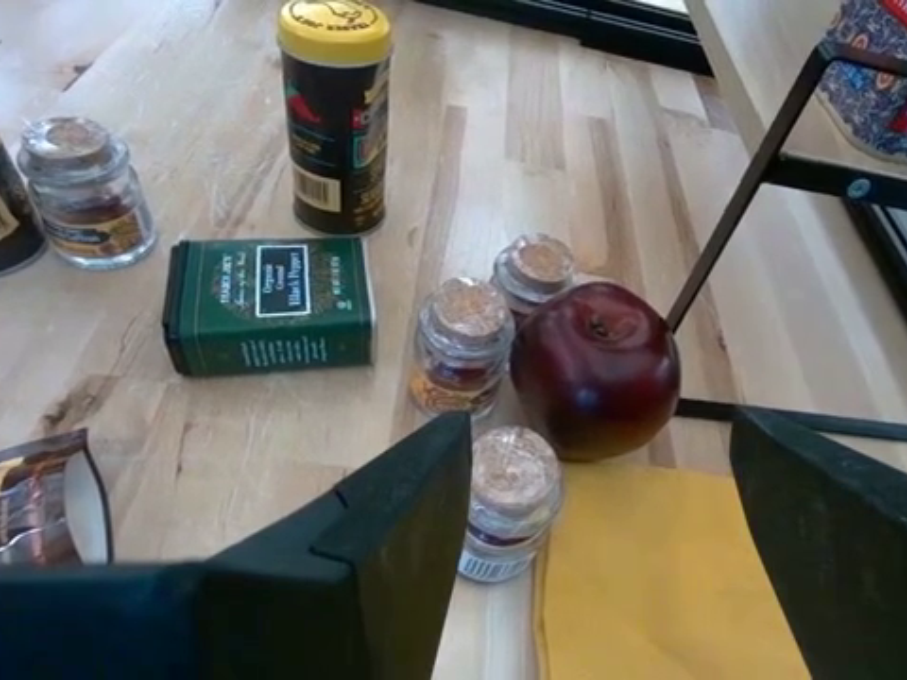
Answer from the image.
Based on the photo, which is closer to the gripper's fingertips: the dark red knob seen at <594, 369> or the tan-yellow board seen at <660, 586>? Answer: the dark red knob
In the camera image, which side of the green tin seen at <267, 299> is the hand on: right or left? Answer: right
Taking the tan-yellow board seen at <660, 586> as the starting point, is the green tin seen at <267, 299> up or down in the frame? Answer: up
